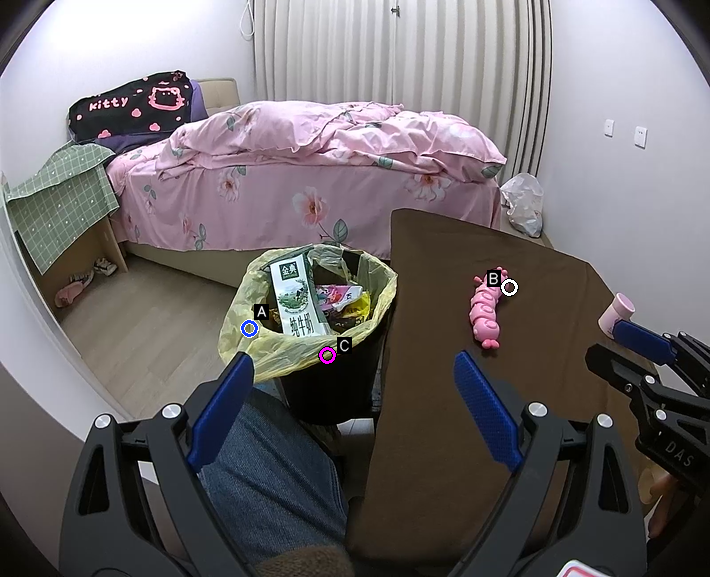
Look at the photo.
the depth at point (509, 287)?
about 38.1 centimetres
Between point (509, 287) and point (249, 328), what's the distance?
about 38.4 centimetres
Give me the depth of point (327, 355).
about 27.9 centimetres
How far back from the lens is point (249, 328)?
about 31.0 centimetres
